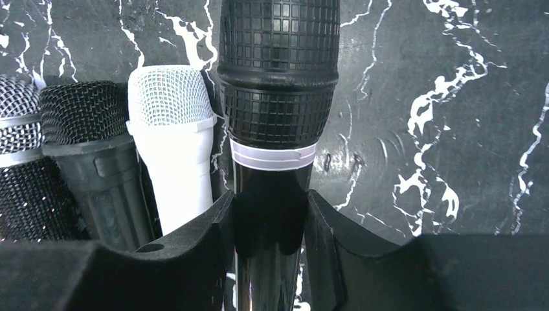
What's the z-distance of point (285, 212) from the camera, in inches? 4.6 inches
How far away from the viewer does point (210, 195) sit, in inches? 7.1 inches
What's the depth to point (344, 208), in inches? 8.4 inches
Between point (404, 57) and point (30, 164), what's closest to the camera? Point (30, 164)
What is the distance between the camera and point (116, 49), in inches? 7.0 inches
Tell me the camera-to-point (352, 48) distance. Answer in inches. 7.1 inches
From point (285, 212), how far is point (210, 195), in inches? 3.1 inches
